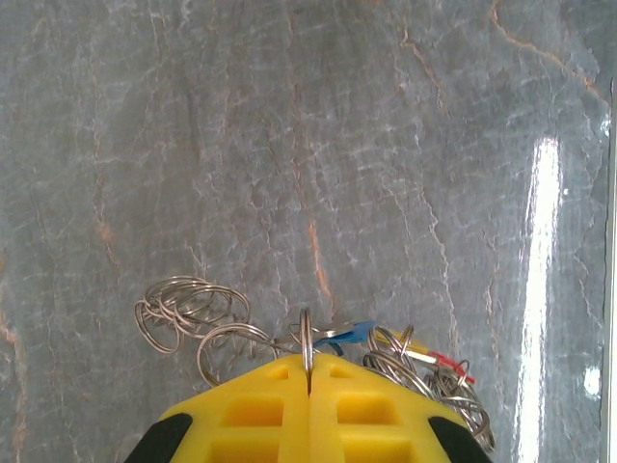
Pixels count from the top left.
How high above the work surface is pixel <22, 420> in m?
0.000
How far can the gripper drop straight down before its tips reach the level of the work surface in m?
0.169
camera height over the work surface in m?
0.266
